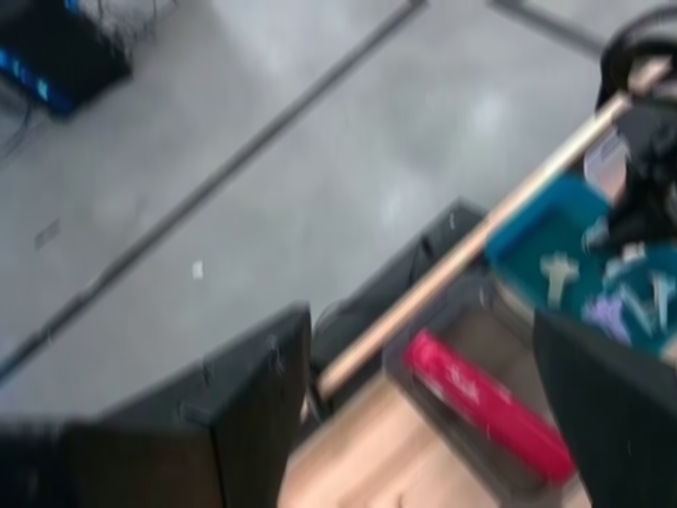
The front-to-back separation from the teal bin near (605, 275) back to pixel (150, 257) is 1.49m.
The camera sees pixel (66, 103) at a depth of 2.49m.
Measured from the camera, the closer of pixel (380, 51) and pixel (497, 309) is pixel (497, 309).
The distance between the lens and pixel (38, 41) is 2.24m.
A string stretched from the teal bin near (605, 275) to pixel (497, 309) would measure 0.12m.
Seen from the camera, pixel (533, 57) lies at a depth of 1.65m.
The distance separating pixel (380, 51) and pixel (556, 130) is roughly 0.84m.
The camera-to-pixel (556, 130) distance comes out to 1.50m.
